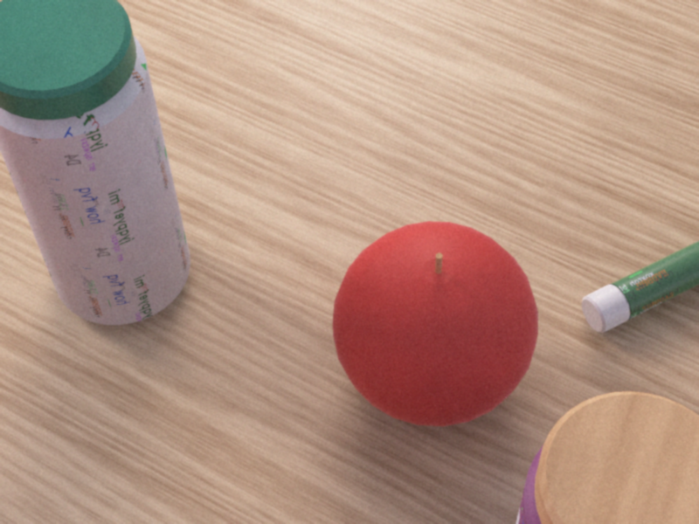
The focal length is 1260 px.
the point at <105, 188> distance to camera	46.3 cm
farther from lens, the jar @ <90, 157> or the point at <196, 417>	the point at <196, 417>
which nearer the point at <124, 254> vs the point at <373, 187>	the point at <124, 254>
the point at <127, 45> depth from viewpoint	43.4 cm
the point at <127, 45> / the jar @ <90, 157> distance	4.3 cm
